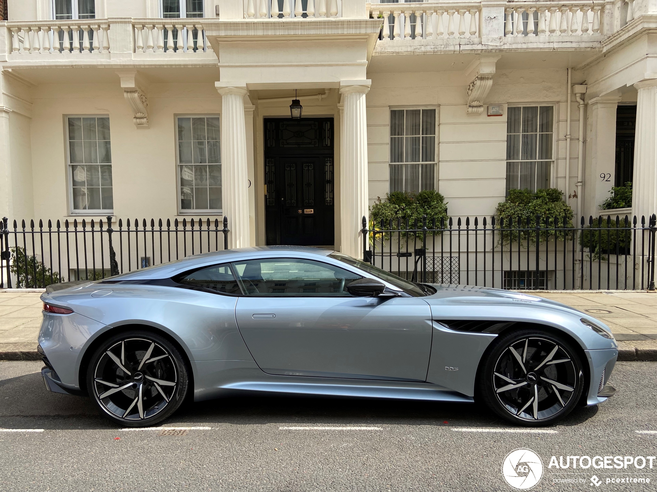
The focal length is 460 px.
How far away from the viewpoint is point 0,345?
542 cm

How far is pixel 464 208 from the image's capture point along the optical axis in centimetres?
1071

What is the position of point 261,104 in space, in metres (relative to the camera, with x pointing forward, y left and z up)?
(11.04, 1.61, 3.42)

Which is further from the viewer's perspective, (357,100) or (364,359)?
(357,100)

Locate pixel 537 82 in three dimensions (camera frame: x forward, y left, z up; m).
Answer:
(10.52, -4.82, 3.77)

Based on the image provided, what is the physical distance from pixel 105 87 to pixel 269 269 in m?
9.28

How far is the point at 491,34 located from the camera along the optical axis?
9.23 m

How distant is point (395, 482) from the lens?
105 inches

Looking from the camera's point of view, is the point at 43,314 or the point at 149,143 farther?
the point at 149,143

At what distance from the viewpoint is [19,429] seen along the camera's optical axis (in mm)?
3459

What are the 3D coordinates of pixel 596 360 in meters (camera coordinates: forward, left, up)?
(3.35, -1.97, -0.84)

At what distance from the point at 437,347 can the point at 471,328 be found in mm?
292

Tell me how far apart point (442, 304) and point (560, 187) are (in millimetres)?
8759

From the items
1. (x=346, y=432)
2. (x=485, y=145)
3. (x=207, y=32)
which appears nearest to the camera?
(x=346, y=432)

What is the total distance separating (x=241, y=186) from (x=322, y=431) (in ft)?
20.1

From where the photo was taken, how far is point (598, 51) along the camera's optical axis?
30.9 feet

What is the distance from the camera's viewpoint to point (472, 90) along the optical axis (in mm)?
10039

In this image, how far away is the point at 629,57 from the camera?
8.83 m

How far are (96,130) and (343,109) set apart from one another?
242 inches

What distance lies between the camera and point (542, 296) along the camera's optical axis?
8234 millimetres

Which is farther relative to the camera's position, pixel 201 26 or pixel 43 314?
pixel 201 26

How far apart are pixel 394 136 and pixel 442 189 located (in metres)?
1.71

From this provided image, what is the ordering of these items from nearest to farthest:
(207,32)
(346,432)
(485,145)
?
(346,432) → (207,32) → (485,145)
